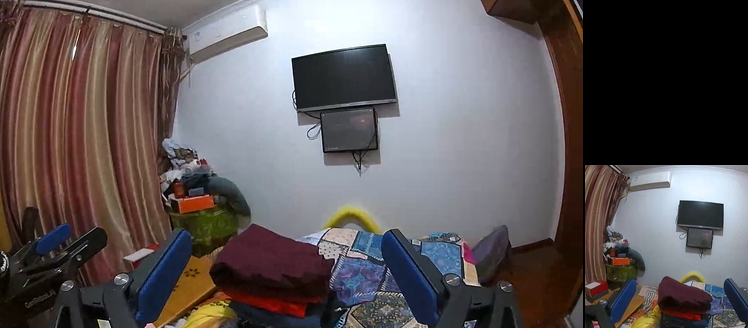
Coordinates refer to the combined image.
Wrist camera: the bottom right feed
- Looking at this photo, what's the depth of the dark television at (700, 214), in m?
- 1.579 metres.
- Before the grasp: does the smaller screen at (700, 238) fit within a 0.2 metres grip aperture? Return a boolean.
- False
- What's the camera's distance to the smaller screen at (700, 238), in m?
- 1.591 metres.
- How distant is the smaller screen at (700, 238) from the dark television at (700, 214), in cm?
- 37.2 centimetres.
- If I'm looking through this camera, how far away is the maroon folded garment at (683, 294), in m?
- 0.476 metres.
